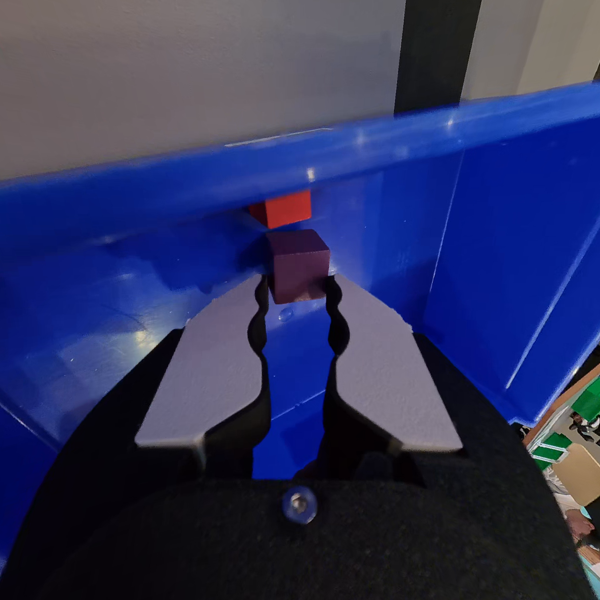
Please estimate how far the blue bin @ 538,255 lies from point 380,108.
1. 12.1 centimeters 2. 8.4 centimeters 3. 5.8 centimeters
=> 1. 12.1 centimeters
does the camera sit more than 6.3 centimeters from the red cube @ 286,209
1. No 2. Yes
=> 2. Yes
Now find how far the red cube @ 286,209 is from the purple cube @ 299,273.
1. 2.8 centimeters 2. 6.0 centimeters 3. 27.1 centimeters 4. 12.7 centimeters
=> 1. 2.8 centimeters
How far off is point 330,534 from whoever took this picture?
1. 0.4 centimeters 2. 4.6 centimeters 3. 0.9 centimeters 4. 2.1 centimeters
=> 2. 4.6 centimeters
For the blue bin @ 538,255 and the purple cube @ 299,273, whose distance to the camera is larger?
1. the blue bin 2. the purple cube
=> 1. the blue bin
